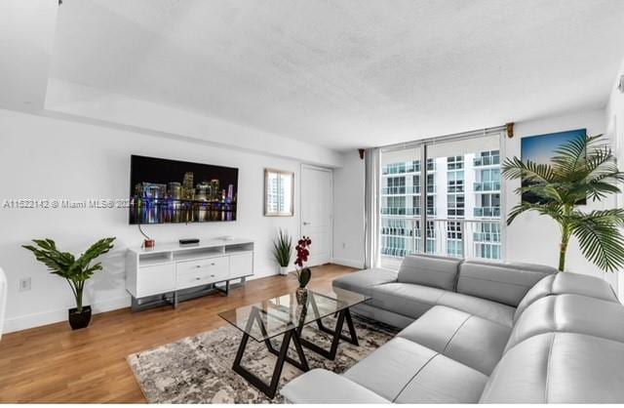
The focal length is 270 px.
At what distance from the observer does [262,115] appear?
3.71 m

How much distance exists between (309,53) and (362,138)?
2760 millimetres

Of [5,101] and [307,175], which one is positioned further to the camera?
[307,175]

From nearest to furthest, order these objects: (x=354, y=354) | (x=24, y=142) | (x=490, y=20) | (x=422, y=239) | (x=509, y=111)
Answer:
1. (x=490, y=20)
2. (x=354, y=354)
3. (x=24, y=142)
4. (x=509, y=111)
5. (x=422, y=239)

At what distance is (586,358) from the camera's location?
77 cm

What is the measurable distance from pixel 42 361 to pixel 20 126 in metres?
2.28

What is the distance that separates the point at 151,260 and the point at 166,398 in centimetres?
199

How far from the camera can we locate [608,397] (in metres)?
0.62

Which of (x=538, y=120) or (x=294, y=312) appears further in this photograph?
(x=538, y=120)

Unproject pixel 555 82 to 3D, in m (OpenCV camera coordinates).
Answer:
(2.40, -1.20, 2.68)

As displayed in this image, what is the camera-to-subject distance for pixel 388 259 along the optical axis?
5758 millimetres

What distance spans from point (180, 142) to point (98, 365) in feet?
9.15

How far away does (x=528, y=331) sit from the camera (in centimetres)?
116

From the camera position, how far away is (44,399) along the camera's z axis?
1774mm

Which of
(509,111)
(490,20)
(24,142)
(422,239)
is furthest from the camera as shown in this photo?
(422,239)

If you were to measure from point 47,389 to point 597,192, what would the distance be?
4452 millimetres

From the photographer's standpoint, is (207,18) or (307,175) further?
(307,175)

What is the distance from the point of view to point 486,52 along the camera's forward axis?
2.17m

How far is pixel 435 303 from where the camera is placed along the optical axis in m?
2.47

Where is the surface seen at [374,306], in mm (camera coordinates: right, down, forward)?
(656, 1063, 2840)

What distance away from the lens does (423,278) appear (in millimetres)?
3000

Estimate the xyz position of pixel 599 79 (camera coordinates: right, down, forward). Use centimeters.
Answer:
(276, -120, 262)

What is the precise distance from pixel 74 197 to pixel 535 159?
231 inches
